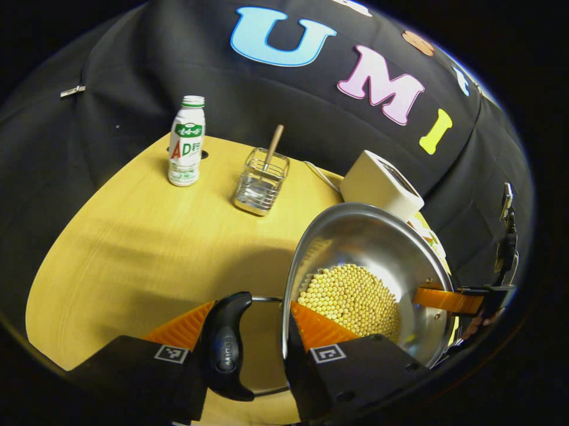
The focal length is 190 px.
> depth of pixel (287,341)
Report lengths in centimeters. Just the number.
8.0
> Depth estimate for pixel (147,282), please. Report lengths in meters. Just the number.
0.179
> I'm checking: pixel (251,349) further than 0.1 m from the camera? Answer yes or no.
yes
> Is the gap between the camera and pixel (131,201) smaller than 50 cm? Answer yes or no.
yes
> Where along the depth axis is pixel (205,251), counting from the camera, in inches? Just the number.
10.1
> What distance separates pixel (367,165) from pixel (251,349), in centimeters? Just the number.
51.7
